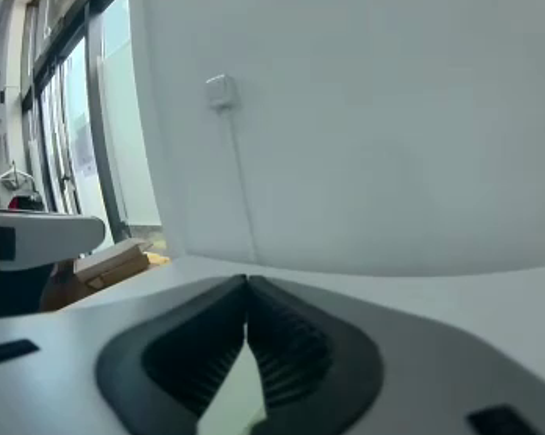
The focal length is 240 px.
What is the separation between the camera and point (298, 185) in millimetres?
592

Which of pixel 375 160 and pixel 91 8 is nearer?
pixel 375 160

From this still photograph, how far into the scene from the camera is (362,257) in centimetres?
57.7

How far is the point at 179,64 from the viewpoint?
2.025 feet

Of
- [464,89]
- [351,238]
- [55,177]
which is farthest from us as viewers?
[55,177]

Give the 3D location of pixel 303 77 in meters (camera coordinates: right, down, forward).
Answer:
(0.080, -0.330, 0.495)

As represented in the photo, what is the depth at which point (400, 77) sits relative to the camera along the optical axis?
41.3 centimetres

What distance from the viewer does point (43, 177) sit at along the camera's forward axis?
6.833 feet

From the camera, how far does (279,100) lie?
0.538 m

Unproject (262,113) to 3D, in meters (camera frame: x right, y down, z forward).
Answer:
(-0.024, -0.269, 0.569)

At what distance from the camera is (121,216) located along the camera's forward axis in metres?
1.563

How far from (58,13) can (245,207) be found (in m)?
3.536

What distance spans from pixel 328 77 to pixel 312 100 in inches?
2.63

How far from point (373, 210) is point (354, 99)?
257 mm

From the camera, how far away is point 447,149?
42.6cm

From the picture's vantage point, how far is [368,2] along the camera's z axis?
37.1cm

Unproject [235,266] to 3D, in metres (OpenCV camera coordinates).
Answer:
(-0.105, 0.145, 0.692)

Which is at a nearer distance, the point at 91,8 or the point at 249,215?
the point at 249,215

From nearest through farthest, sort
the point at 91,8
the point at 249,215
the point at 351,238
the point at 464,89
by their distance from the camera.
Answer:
1. the point at 464,89
2. the point at 351,238
3. the point at 249,215
4. the point at 91,8

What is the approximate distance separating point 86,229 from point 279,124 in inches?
20.04

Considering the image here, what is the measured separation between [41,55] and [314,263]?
3.367 meters

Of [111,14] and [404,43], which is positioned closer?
[404,43]

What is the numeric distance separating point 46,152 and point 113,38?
1.864 metres
